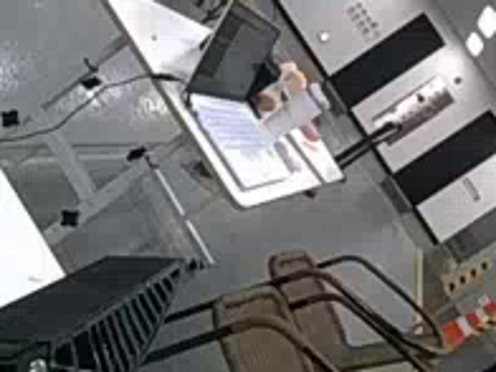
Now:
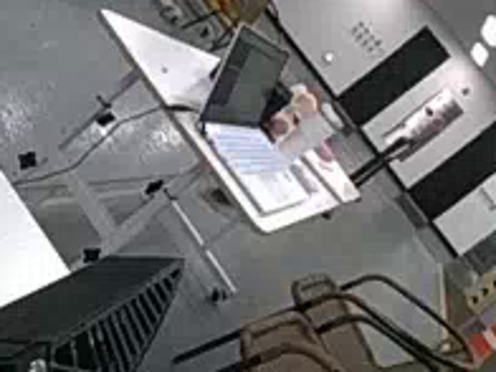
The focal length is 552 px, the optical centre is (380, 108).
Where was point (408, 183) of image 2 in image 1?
[394, 168]
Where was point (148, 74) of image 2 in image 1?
[136, 41]
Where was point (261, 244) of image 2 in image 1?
[241, 217]
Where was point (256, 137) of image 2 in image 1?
[242, 112]
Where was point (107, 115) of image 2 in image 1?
[93, 78]
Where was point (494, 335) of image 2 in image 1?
[467, 322]
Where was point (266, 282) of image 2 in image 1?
[244, 254]
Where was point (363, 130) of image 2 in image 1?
[353, 111]
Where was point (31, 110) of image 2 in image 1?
[18, 67]
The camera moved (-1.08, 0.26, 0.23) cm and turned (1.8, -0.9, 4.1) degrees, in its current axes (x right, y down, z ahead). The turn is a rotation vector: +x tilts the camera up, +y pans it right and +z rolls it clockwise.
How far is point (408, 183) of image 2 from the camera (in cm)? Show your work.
Match in image 1: (394, 168)
Lens distortion: small
Without the rotation = (394, 168) rotated by (-1.8, 0.9, -4.1) degrees = (408, 184)
Disparity in y = 184 - 183 = 1 px, too small to triangulate
Estimated depth ~ 959.8 cm
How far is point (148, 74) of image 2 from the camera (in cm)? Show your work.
Match in image 1: (136, 41)
Lens distortion: small
Without the rotation = (136, 41) rotated by (-1.8, 0.9, -4.1) degrees = (143, 76)
Disparity in x = 143 - 148 = -5 px, too small to triangulate
Estimated depth ~ 113.5 cm
